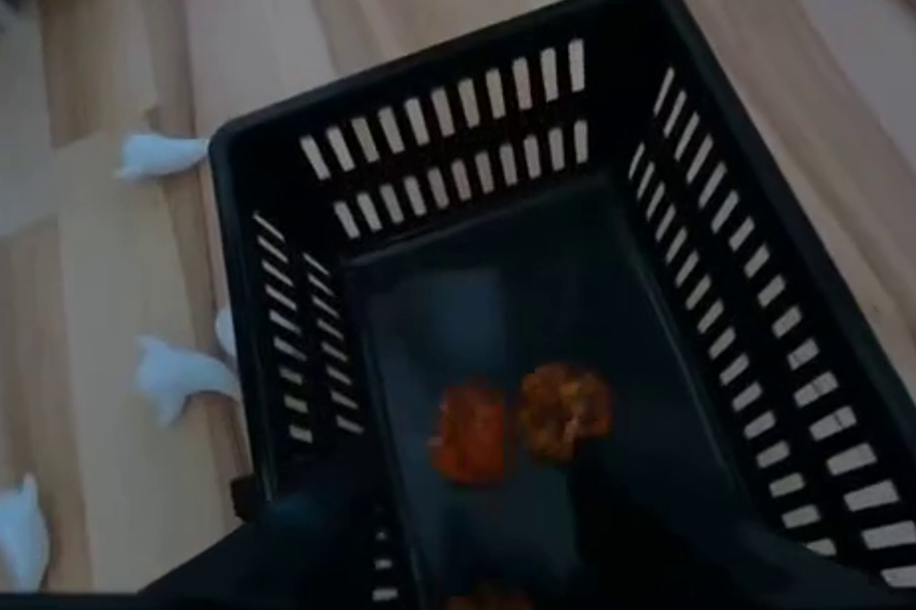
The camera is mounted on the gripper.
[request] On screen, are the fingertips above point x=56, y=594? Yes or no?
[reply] yes
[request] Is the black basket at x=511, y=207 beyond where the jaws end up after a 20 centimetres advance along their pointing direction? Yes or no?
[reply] no
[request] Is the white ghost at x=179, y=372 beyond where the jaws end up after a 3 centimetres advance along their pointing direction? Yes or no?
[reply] yes
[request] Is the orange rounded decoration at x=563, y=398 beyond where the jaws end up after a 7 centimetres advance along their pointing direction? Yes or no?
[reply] no
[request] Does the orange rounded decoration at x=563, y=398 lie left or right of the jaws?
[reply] right
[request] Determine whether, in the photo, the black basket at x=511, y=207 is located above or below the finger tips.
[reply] above
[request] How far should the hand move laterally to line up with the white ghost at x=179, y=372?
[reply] 3.1 inches to the left
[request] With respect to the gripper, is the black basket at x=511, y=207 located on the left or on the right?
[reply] right
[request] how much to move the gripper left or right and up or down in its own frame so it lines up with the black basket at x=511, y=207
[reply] 0.8 inches to the right, 1.1 inches up
